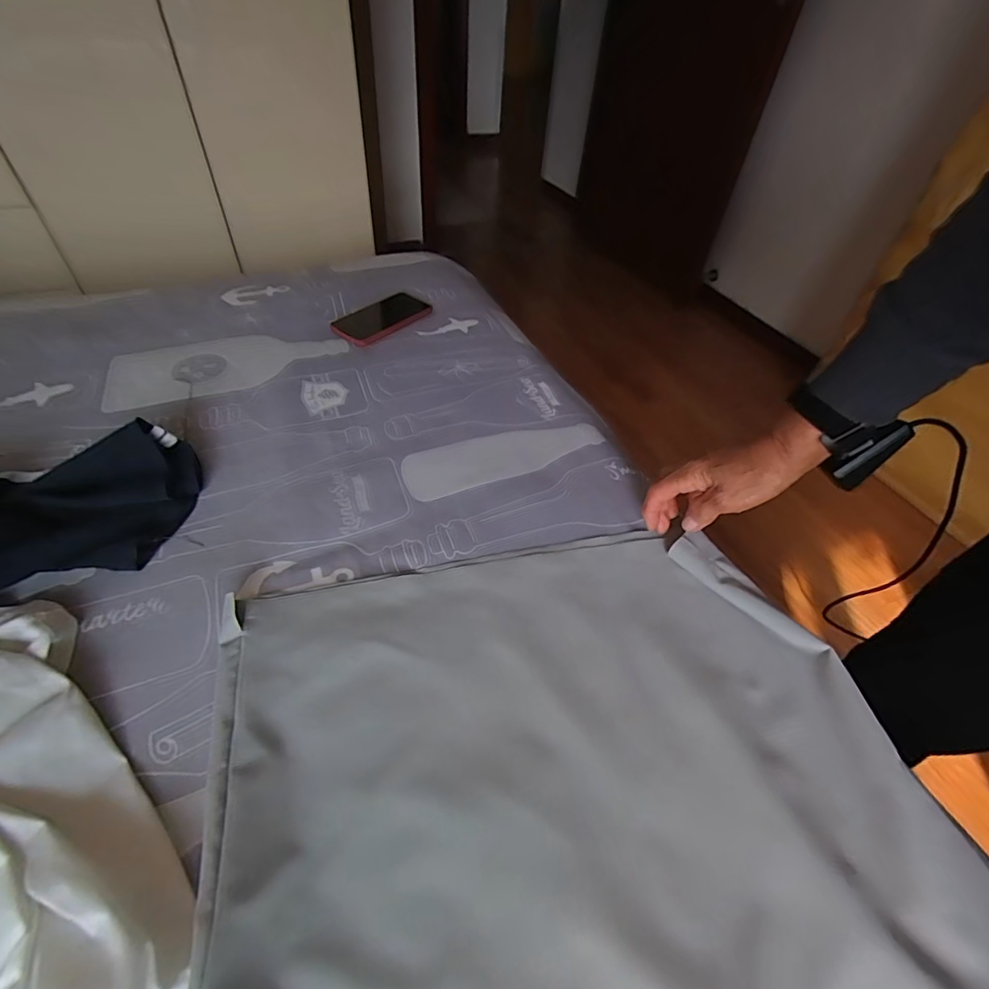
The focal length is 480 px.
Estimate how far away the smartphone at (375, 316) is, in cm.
79.3
